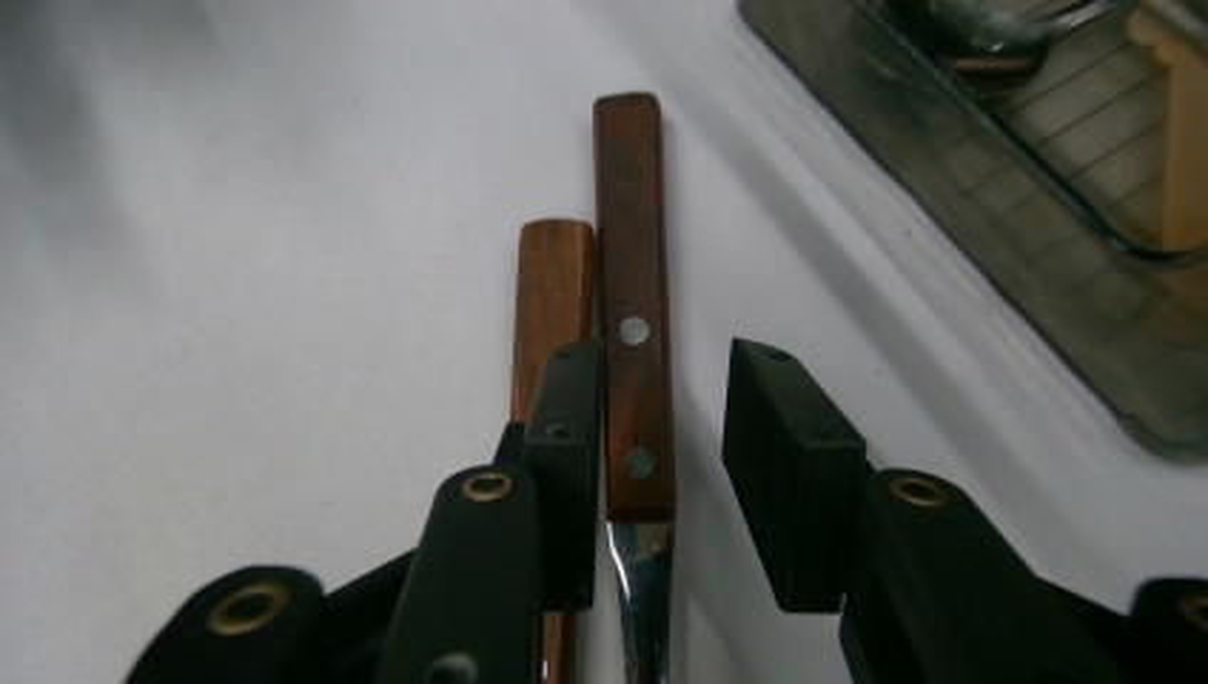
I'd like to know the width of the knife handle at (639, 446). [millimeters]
13 mm.
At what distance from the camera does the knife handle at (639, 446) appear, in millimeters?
118 mm.
